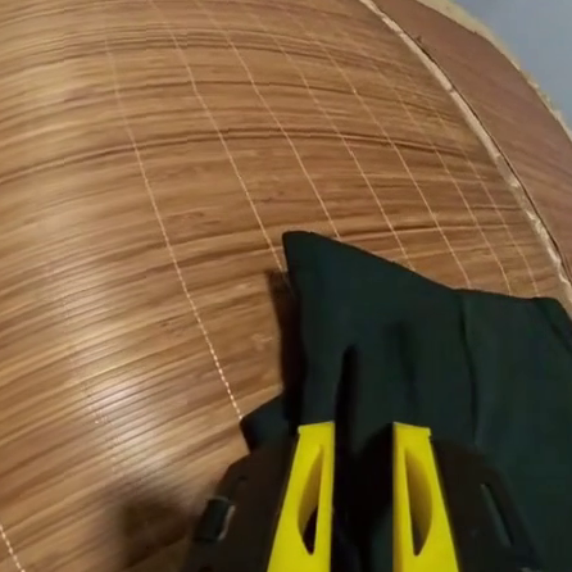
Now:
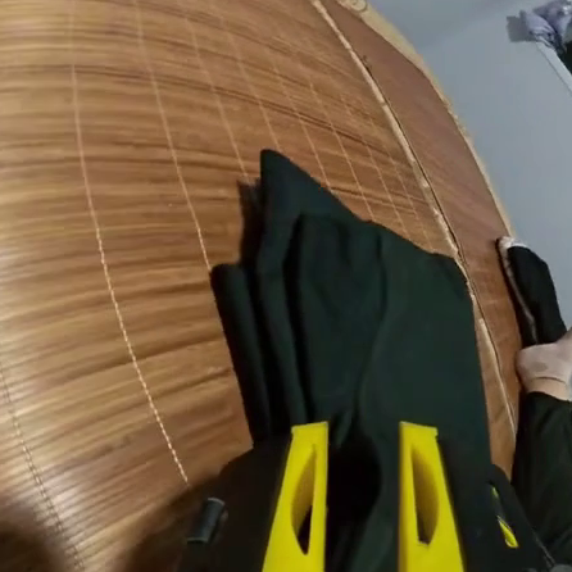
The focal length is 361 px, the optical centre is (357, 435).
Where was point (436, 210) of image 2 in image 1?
[531, 214]
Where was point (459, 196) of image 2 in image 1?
[556, 187]
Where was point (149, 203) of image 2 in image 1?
[147, 337]
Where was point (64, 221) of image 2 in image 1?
[51, 395]
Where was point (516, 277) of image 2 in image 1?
out of view
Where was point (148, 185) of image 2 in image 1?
[142, 311]
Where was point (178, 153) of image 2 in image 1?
[178, 247]
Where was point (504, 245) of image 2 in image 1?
out of view
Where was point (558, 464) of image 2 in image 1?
out of view
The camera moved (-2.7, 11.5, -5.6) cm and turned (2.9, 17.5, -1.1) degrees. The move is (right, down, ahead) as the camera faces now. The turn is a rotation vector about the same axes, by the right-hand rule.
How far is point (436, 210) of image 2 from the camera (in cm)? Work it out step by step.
In image 1: (531, 214)
Lens distortion: too large to triangulate
Depth by eye ≈ 62.0 cm
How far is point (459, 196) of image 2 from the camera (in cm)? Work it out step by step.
In image 1: (556, 187)
Lens distortion: too large to triangulate
Depth by eye ≈ 79.4 cm
